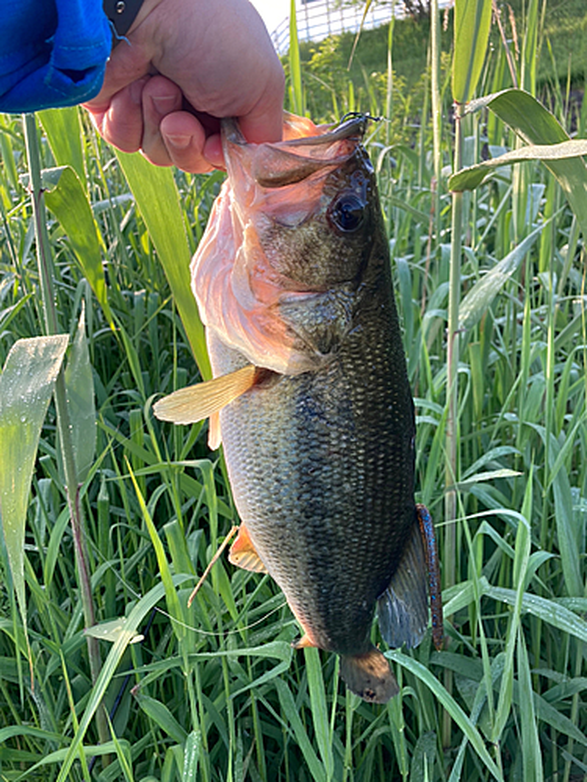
please estimate depth for the tall grass blade at (x=168, y=241)
(in centimetres) Round it. Number only.
73

Checking: how far is pixel (x=252, y=341) from my camera right now, in centimetres? Round it. Number only.
67

Please tell me the depth of pixel (x=22, y=441) as seen from the camera. (in centimetres) Round it. Number only.
66

How far does pixel (x=323, y=283) lie from the point of view of this shot, in centimetres? Round it. Number only.
68

Tell me the distance from the camera to pixel (x=268, y=354). (in centimetres) Round it. Number only.
67

Straight-line distance, pixel (x=252, y=341) to the tall grass blade at (x=168, y=241), in centimetres? Round it. Number only.
12

